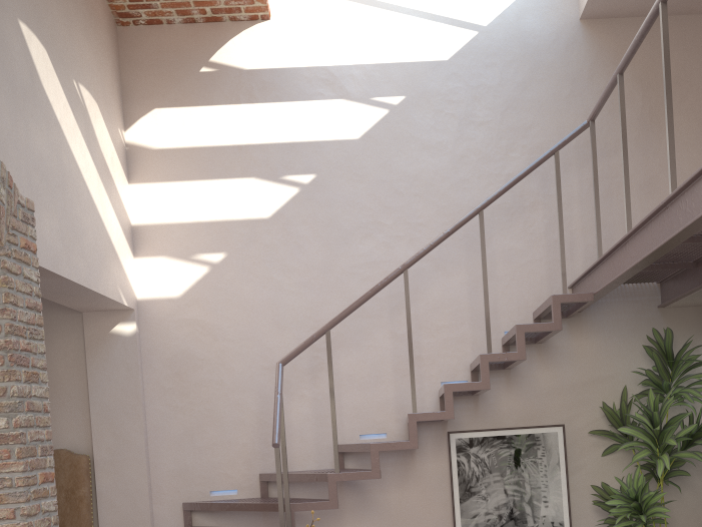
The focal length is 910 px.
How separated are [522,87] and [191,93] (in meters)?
2.51

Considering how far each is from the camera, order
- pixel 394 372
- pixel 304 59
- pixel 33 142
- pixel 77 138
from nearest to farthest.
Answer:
pixel 33 142, pixel 77 138, pixel 394 372, pixel 304 59

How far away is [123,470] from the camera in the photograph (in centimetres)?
686

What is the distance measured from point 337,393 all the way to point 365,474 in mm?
1116

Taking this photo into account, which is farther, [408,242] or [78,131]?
[408,242]

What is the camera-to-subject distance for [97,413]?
6.95 meters

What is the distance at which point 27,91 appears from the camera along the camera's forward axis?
554 cm

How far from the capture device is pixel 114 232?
6.82 metres

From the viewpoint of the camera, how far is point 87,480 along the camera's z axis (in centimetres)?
679

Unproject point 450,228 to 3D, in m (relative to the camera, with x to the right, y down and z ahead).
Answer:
(0.66, -0.22, 6.21)

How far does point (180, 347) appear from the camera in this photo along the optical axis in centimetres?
710

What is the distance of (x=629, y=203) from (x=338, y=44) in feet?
9.83

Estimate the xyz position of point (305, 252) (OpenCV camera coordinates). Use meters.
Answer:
(-0.34, -0.06, 7.18)

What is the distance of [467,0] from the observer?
7.46 metres

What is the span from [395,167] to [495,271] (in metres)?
1.09

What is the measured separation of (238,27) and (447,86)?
1.63m

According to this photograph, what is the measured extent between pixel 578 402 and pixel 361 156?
251 cm

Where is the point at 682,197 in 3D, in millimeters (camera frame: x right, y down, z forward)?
(1539, -308, 4255)

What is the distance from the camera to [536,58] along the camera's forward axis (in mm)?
7347

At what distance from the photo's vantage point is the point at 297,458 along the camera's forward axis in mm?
6893

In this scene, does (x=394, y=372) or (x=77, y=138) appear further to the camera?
(x=394, y=372)

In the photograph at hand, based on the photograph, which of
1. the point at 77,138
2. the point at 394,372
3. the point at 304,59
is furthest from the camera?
the point at 304,59

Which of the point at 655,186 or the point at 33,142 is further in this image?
the point at 655,186
